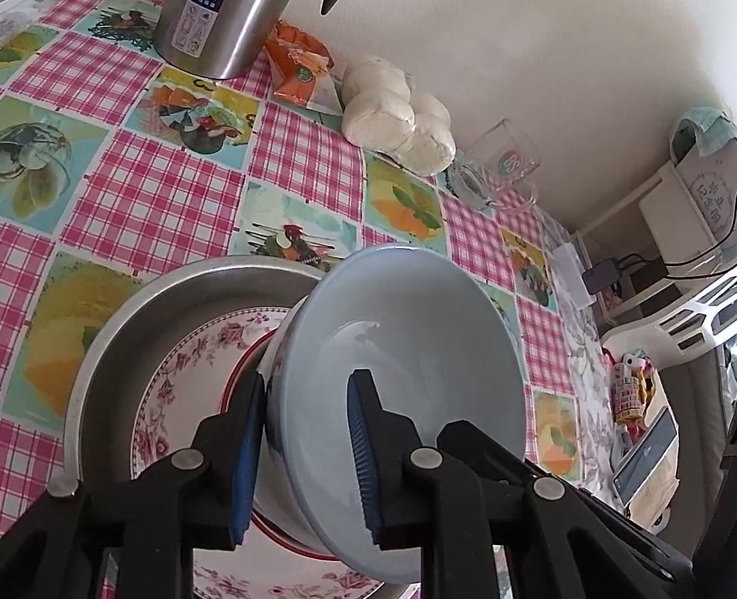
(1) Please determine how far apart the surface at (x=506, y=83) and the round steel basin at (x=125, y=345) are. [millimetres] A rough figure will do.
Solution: 622 mm
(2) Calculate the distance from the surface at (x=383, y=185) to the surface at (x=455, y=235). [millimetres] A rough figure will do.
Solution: 111 mm
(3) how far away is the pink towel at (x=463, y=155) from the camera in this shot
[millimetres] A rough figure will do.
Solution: no pink towel visible
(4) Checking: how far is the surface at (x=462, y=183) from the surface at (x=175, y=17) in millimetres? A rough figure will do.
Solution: 413 mm
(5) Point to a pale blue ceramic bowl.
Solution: (x=411, y=386)
